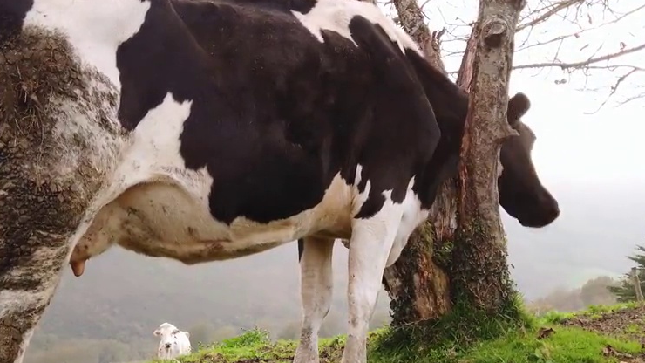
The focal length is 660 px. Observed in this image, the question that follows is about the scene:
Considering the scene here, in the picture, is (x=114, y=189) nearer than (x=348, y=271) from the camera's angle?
Yes

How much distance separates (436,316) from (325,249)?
119cm

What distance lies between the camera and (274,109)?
4.50 metres

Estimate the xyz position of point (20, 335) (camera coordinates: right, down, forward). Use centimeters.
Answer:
(-160, 81, 354)

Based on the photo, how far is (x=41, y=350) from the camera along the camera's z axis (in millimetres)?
40473

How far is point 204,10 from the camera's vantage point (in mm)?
4475

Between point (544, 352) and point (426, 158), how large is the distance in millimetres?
1831

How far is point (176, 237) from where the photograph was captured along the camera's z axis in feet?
14.3

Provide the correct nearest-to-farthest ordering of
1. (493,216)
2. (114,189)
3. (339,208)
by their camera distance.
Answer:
(114,189) < (339,208) < (493,216)

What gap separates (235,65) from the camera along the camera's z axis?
4.39 metres

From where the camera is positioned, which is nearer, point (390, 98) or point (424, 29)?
point (390, 98)

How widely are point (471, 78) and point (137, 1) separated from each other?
3.53 m

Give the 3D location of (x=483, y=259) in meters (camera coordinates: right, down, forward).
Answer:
(1.49, 0.72, 6.17)

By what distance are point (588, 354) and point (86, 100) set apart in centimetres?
429

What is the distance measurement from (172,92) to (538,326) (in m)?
4.12

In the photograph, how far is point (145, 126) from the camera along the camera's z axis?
12.8 feet

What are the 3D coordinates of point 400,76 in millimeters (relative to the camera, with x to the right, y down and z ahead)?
(662, -895, 5561)

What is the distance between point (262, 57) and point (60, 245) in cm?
182

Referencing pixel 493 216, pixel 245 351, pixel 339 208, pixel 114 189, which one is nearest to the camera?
pixel 114 189

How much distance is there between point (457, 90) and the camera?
6.41 metres

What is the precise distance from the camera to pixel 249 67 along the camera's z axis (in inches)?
175

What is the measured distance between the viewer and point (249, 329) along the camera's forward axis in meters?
12.4

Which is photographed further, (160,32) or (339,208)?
(339,208)
